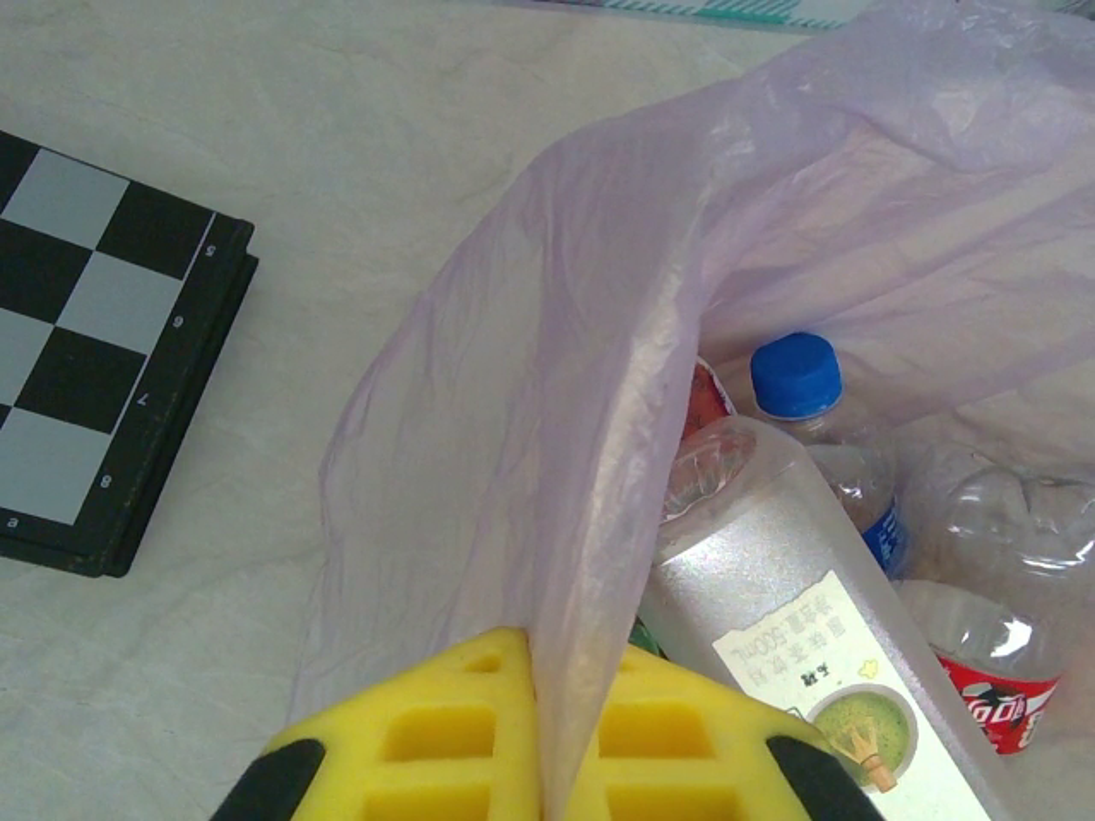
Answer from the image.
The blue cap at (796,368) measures 2.9 cm across.
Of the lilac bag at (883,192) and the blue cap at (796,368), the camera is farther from the blue cap.
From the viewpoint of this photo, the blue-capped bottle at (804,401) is 23.8 cm away.
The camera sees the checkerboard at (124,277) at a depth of 31.2 cm.
